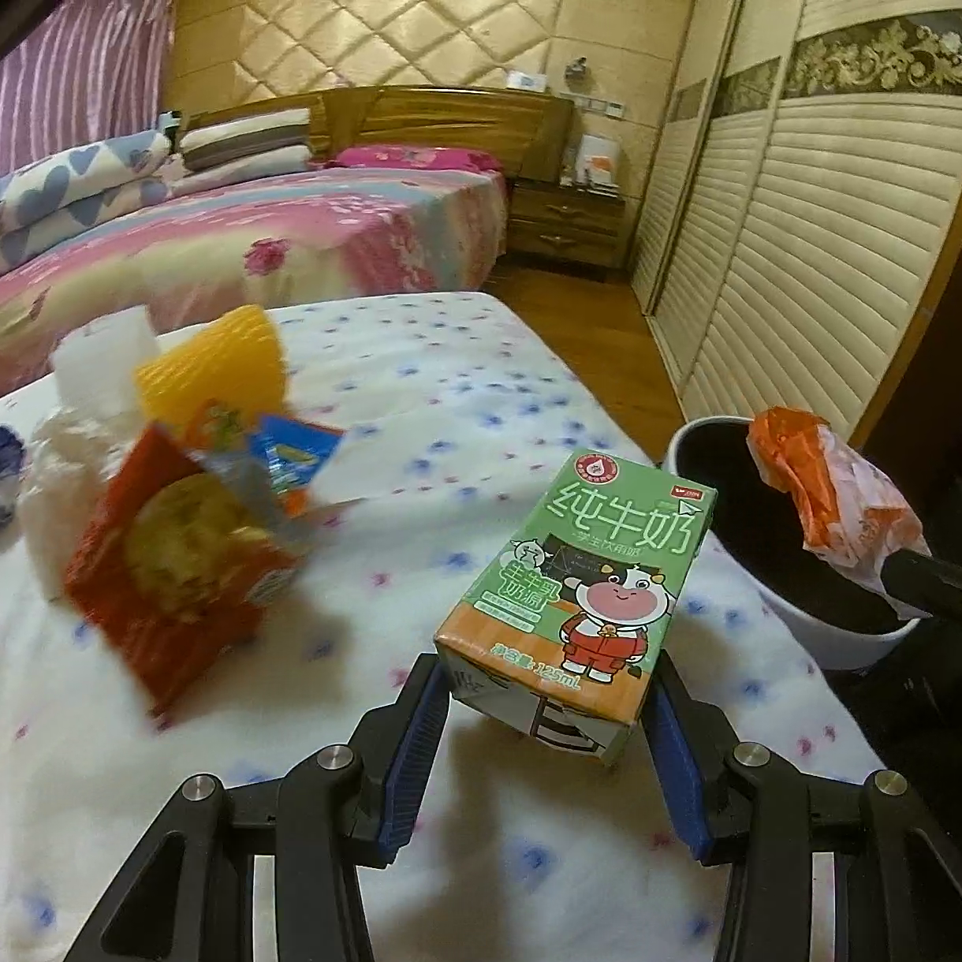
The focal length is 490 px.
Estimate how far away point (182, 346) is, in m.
0.175
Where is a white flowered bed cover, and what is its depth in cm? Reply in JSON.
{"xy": [458, 379], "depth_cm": 27.1}
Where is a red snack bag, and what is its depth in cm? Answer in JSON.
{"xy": [166, 568], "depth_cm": 10.9}
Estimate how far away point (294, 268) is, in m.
0.494
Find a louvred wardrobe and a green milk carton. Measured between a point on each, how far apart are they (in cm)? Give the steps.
Louvred wardrobe: at (813, 277), depth ≈ 67.3 cm
Green milk carton: at (584, 588), depth ≈ 11.3 cm
Offset across the image ≈ 67.1 cm
Depth offset = 67.3 - 11.3 = 56.0 cm
Distance = sqrt(offset across the image^2 + depth offset^2) = sqrt(67.1^2 + 56.0^2) = 87.4 cm
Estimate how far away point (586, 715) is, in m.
0.093
